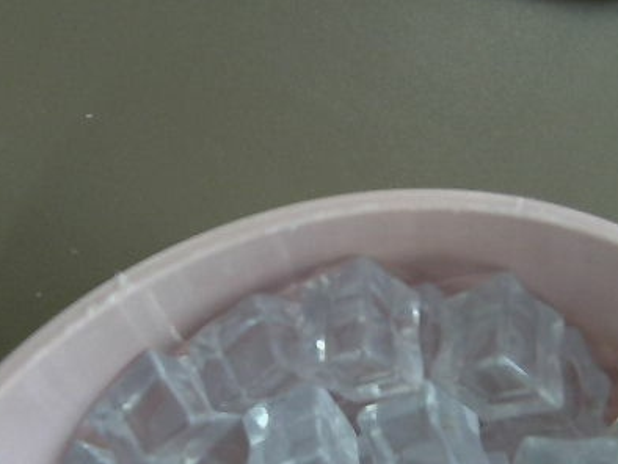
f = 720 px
Depth-wise, which is further back, the surface at (593, 21) or the surface at (614, 322)?
A. the surface at (614, 322)
B. the surface at (593, 21)
B
What depth does the camera see the surface at (236, 55) at?
A. 23 centimetres
B. 36 centimetres
A
Now find how far the surface at (614, 322) is from the surface at (593, 21).
A. 6 centimetres
B. 9 centimetres
C. 13 centimetres
D. 5 centimetres
C
depth from camera for the surface at (256, 436)
A. 11 centimetres
B. 16 centimetres
C. 7 centimetres
B
Depth reading at the surface at (46, 239)?
A. 21 centimetres
B. 33 centimetres
A
Estimate the true distance between the surface at (309, 11) and the surface at (236, 55).
A. 11 centimetres
B. 7 centimetres
C. 3 centimetres
D. 4 centimetres
C
How far does the camera sit from the surface at (309, 11)?
A. 12 centimetres
B. 23 centimetres
C. 45 centimetres
B
